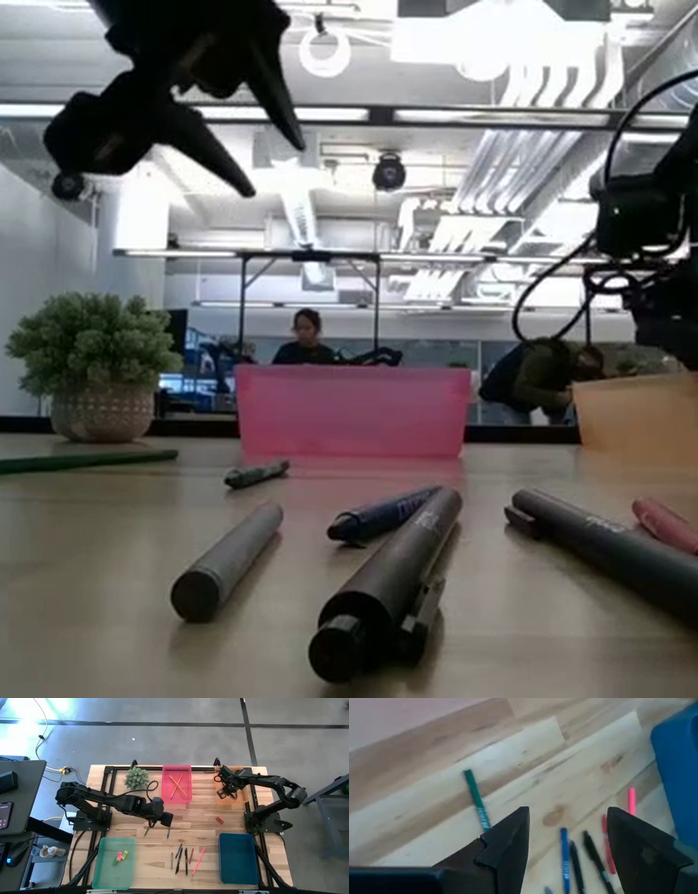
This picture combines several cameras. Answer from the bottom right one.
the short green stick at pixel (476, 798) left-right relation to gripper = left
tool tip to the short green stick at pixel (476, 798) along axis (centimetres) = 12.8
